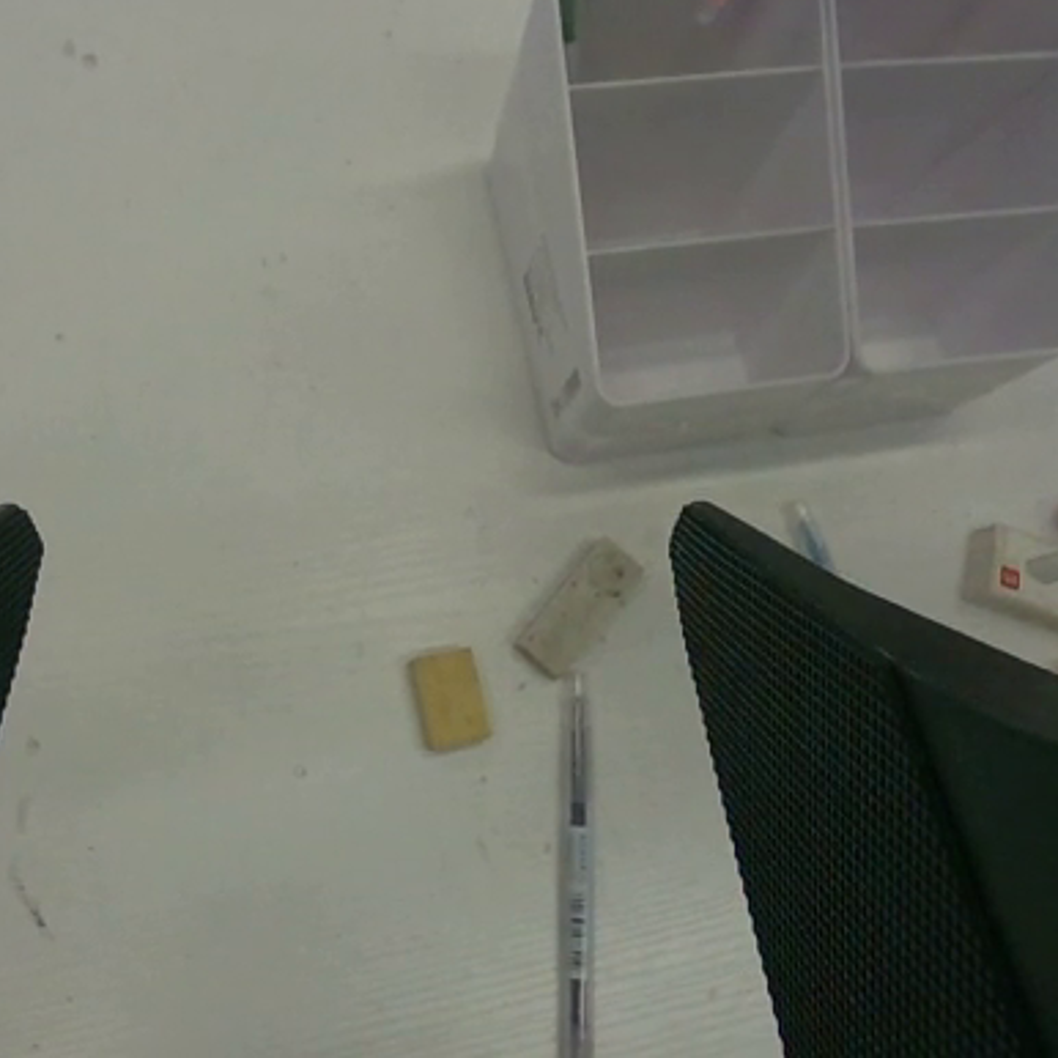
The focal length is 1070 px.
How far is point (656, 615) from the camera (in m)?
0.408
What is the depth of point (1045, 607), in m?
0.409
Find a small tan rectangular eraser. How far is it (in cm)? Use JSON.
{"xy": [448, 697], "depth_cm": 37.8}
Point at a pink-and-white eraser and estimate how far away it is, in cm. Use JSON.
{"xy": [1040, 579], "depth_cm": 41.2}
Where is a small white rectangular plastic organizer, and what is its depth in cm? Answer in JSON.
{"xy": [535, 264], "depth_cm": 40.9}
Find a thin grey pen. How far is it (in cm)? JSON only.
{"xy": [574, 867], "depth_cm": 37.2}
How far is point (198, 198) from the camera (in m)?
0.448
